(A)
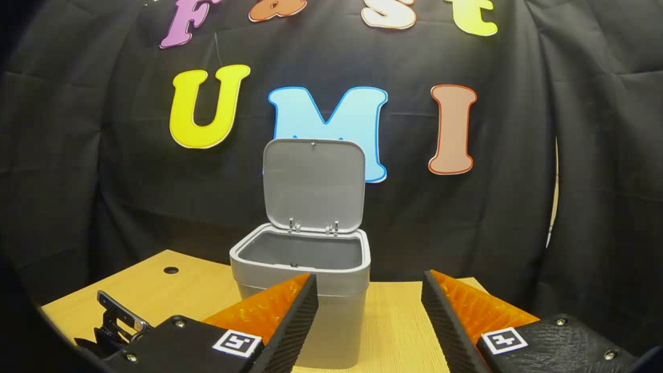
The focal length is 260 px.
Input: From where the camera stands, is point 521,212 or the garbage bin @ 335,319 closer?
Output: the garbage bin @ 335,319
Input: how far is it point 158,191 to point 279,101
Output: 59.8 centimeters
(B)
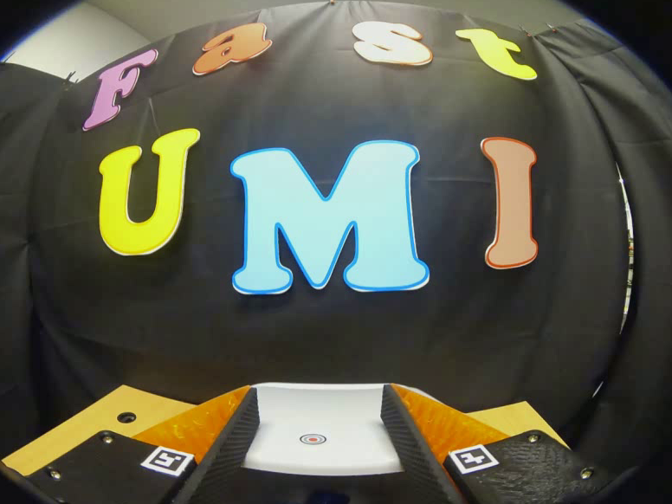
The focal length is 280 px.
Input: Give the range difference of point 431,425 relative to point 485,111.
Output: -36.0 centimeters
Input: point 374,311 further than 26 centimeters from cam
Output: yep
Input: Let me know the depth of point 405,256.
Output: 45.8 centimeters
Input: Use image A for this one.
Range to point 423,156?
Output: 68.5 centimeters
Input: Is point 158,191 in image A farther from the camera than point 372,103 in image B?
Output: yep
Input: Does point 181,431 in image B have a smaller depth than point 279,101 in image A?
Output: yep
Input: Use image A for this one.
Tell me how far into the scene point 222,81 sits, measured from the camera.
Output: 70.4 centimeters
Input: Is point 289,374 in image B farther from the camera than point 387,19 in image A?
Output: nope
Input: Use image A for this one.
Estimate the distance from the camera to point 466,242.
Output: 73.2 centimeters
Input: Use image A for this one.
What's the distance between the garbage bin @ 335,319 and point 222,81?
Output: 79.0 centimeters
